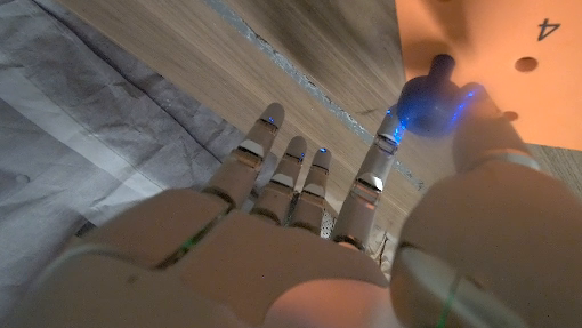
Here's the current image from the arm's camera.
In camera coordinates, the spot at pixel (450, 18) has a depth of 0.12m.
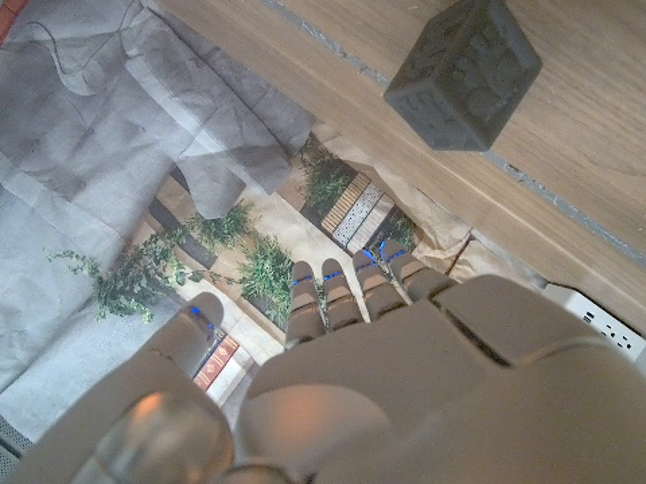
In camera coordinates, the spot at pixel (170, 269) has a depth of 0.57m.
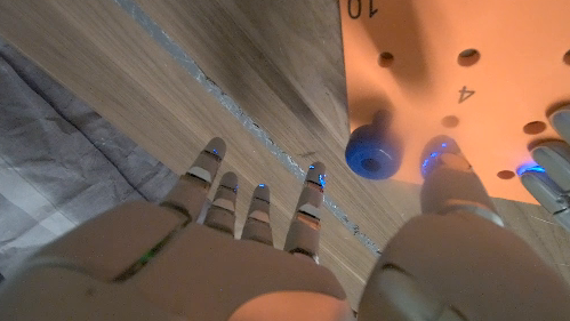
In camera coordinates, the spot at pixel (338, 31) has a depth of 0.16m.
